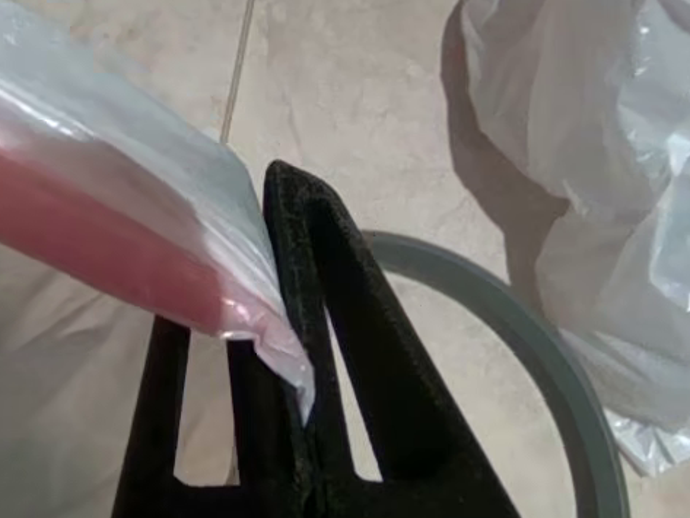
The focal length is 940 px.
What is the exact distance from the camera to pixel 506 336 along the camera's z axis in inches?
18.11

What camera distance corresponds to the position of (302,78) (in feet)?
1.475

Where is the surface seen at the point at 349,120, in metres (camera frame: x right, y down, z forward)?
(0.000, -0.066, 0.454)

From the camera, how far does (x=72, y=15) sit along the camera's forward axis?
0.410 m

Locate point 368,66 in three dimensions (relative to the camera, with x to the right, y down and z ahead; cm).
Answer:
(0.9, -9.4, 46.4)

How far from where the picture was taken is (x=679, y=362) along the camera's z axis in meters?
0.416

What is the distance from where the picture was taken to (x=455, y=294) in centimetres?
45.4

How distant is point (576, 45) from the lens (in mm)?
381

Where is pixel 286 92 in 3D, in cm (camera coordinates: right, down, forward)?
(-3.0, -7.9, 44.4)

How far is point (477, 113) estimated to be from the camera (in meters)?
0.460

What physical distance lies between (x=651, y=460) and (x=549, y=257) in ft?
0.355

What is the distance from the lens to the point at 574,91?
386mm

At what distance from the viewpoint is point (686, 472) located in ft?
1.593

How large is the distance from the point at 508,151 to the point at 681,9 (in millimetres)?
112
